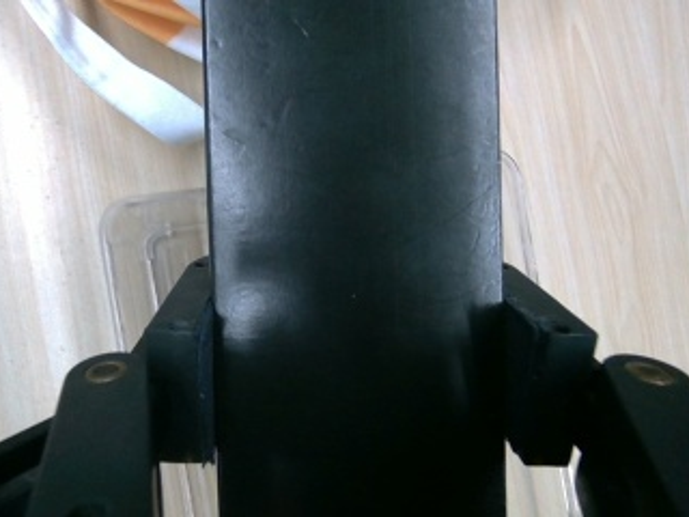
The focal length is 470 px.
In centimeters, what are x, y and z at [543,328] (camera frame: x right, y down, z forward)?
(3.0, 1.1, 7.4)

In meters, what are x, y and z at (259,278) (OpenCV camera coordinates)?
(-0.015, 0.003, 0.078)

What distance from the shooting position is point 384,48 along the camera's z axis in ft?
0.260

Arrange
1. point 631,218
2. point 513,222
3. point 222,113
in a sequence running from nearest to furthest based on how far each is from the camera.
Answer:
point 222,113 → point 513,222 → point 631,218

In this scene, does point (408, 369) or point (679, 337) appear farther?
point (679, 337)

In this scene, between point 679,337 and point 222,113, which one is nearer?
point 222,113

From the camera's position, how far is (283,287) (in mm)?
79

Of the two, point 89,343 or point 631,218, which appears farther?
point 631,218

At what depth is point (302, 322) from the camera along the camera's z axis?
0.259 feet

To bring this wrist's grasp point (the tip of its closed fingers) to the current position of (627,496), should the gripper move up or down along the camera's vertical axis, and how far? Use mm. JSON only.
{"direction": "down", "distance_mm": 23}

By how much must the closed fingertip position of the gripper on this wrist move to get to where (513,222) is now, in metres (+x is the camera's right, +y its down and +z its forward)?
(0.097, -0.027, 0.165)

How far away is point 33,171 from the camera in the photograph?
8.32 inches

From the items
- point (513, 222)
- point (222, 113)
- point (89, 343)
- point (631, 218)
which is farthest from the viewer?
point (631, 218)

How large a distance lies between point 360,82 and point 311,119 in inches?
0.41

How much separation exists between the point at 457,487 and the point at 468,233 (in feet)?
0.143

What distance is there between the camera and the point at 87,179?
0.713ft

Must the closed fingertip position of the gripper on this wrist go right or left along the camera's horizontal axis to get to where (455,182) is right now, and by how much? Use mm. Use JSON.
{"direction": "right", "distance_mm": 19}

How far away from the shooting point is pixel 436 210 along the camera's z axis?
8.1cm

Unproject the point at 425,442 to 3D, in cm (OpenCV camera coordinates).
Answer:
(1.4, 3.1, 8.1)

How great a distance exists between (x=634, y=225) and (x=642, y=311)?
52mm

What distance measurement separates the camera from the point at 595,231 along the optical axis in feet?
0.959

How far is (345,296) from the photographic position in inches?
3.13

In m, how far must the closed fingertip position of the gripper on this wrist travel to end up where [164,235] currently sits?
0.144

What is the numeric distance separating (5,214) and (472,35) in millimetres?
222

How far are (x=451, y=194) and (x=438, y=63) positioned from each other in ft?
0.073

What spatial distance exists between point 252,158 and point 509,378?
0.057 metres

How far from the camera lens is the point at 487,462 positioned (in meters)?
0.083
